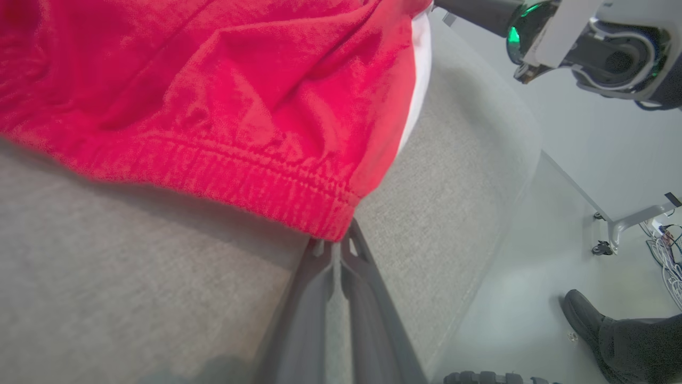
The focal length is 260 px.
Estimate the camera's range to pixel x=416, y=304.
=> roughly 0.129 m
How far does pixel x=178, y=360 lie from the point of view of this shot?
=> roughly 0.081 m
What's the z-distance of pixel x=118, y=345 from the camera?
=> roughly 0.074 m
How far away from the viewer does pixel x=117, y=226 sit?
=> roughly 0.085 m
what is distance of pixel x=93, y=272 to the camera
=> roughly 0.077 m
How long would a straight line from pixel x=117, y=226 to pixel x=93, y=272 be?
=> roughly 0.016 m
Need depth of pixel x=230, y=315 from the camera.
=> roughly 0.094 m
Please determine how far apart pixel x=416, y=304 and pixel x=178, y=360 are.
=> roughly 0.101 m
